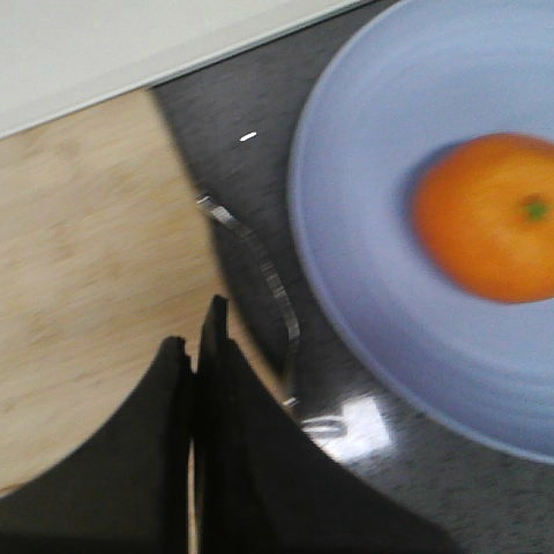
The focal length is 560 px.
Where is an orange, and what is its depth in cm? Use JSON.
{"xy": [493, 207], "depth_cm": 21.9}
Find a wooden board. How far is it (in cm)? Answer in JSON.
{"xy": [15, 276], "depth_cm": 27.6}
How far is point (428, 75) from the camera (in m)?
0.293
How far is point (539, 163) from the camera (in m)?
0.220
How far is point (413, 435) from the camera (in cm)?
26.5
